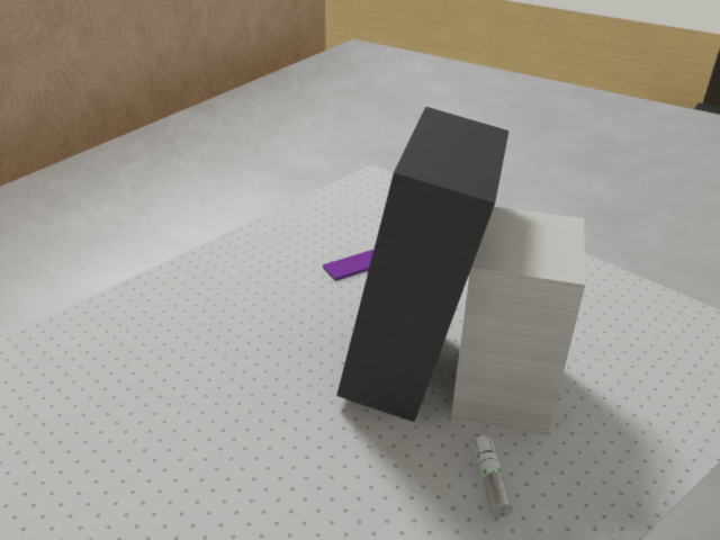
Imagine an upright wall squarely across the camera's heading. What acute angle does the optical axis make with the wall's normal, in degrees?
35 deg

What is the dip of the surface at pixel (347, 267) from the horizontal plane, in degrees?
1 deg

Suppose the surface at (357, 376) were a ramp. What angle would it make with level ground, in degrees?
90 deg

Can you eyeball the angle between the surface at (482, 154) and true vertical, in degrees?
79 deg

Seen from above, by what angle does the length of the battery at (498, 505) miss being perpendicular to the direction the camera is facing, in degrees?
86 deg

